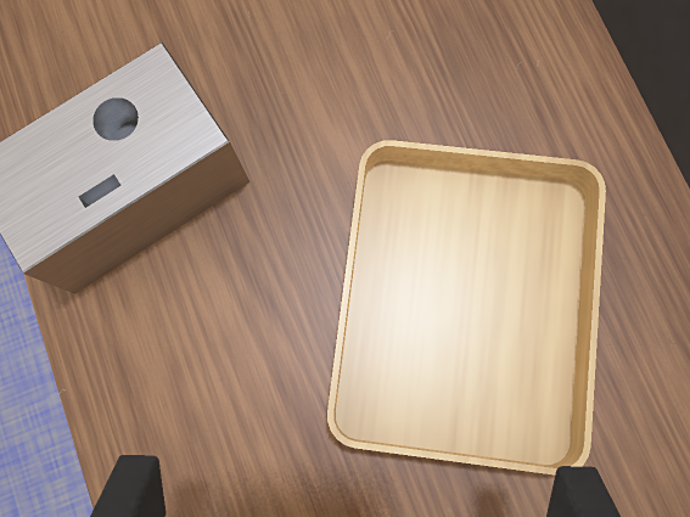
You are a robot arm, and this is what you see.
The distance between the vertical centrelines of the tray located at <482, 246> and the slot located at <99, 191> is 4 inches.
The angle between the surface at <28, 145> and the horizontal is 0 degrees.
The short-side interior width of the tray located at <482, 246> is 3 inches.
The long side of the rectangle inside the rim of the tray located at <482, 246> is 4 inches.
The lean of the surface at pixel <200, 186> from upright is 0 degrees.
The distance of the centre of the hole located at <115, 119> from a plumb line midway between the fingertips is 5 inches.
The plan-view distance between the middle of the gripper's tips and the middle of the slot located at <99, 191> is 4 inches.
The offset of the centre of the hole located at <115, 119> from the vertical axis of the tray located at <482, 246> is 5 inches.
